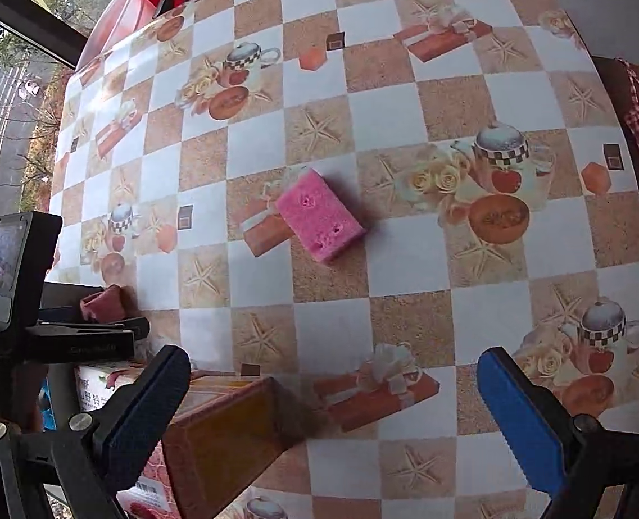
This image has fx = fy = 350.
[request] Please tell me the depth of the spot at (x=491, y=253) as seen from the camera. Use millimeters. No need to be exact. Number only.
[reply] 253
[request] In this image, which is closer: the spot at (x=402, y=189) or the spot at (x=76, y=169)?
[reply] spot at (x=402, y=189)
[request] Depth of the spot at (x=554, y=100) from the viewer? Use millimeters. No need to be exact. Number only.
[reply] 240
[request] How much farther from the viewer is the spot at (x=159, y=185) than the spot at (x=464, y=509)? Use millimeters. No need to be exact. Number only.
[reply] 137
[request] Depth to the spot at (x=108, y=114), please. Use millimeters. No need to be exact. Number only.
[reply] 419
